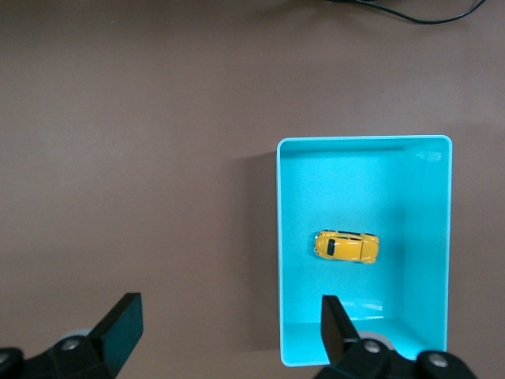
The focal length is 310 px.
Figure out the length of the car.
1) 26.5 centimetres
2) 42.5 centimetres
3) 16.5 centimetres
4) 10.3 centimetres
4
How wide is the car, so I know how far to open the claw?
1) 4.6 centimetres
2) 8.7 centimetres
1
